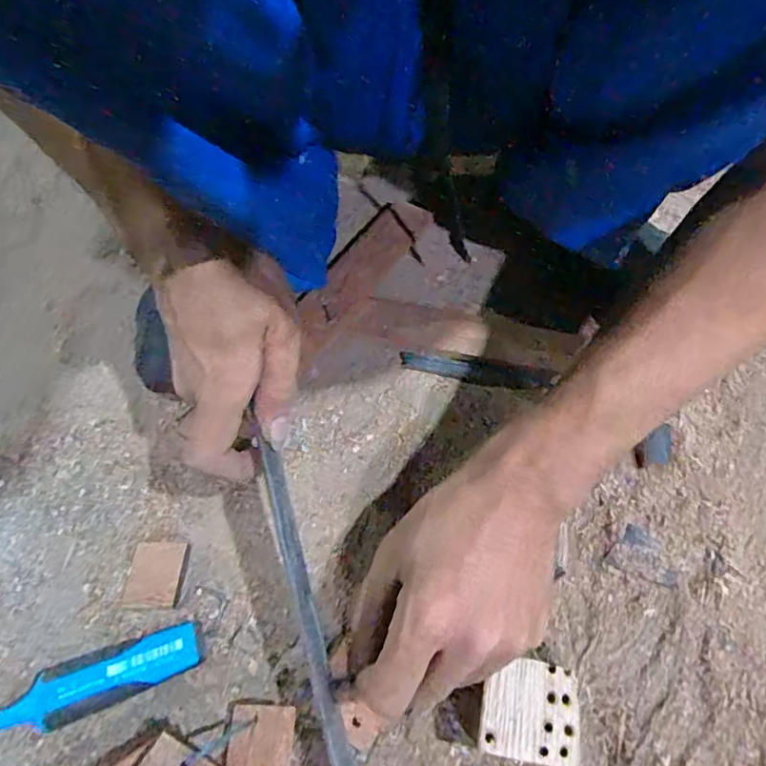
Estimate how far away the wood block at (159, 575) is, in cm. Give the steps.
Opposite edges: (155, 541), (155, 610)
Physical size ~ 4.0 cm
Apparent size = 610 - 541 = 69 px
Focal length ~ 560 px
Depth = focal length * physical size / apparent size = 560 * 4.0 / 69 = 32.5 cm
